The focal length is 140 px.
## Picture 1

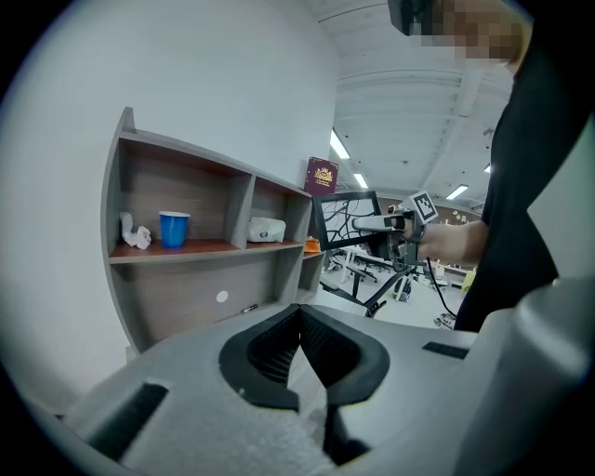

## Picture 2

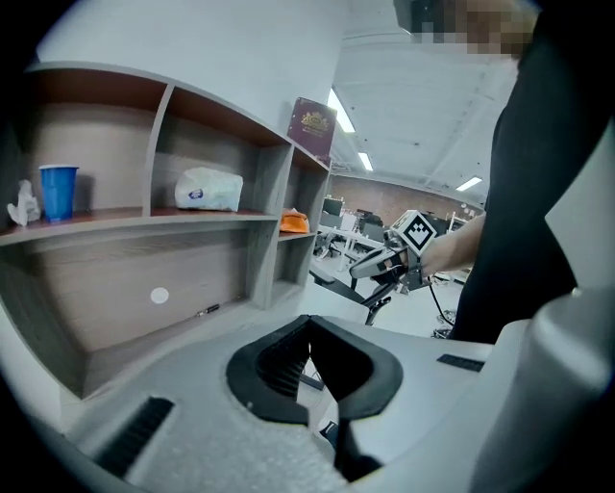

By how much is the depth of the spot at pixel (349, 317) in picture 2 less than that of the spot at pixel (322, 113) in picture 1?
196 mm
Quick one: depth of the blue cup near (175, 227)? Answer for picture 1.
257 mm
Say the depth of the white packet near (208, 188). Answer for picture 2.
240 mm
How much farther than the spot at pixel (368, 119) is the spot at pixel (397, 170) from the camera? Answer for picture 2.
1953 mm
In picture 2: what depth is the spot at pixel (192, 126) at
233 mm
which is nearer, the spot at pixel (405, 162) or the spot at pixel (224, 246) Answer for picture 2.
The spot at pixel (224, 246)
